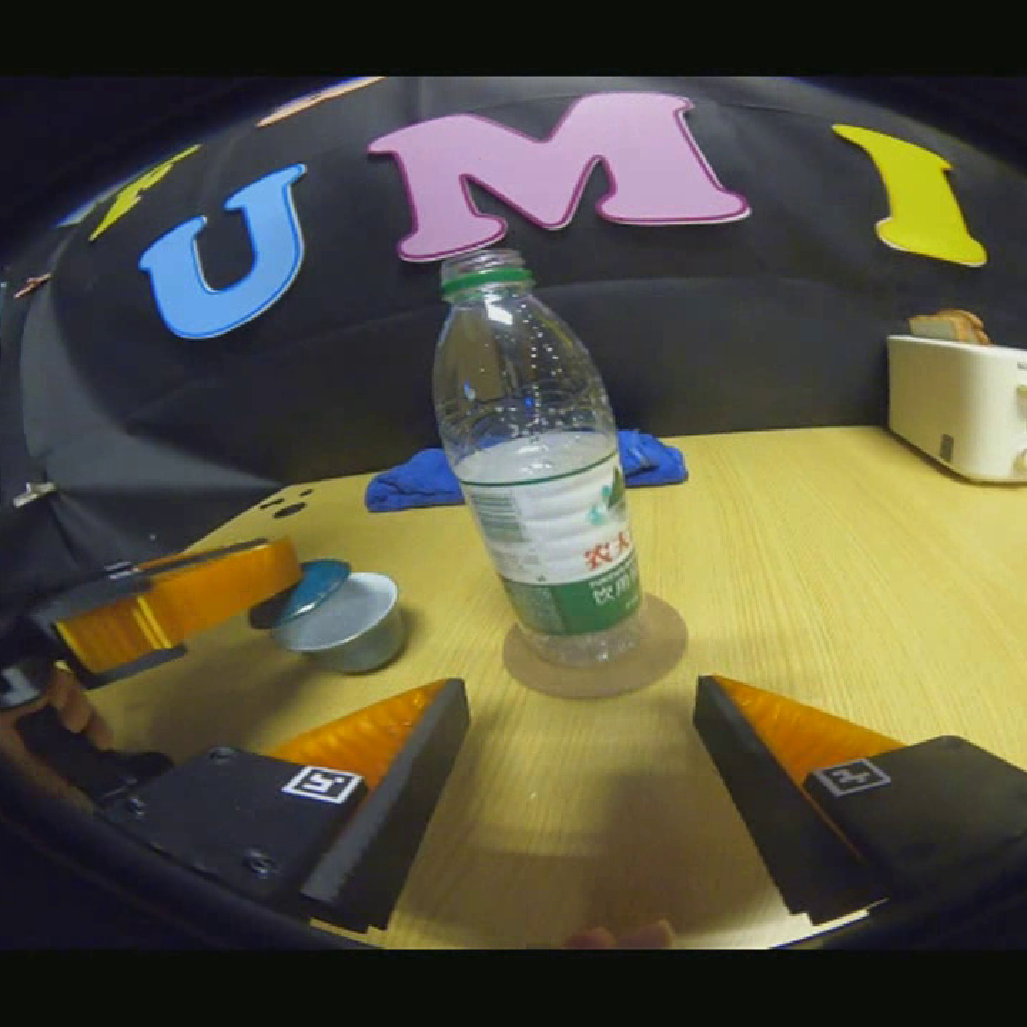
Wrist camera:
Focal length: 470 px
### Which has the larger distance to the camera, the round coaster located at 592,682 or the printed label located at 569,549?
the round coaster

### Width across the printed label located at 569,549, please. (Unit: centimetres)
about 6.1 centimetres

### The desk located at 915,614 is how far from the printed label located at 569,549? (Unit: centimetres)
about 21.8 centimetres

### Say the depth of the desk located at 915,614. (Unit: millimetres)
about 224 millimetres

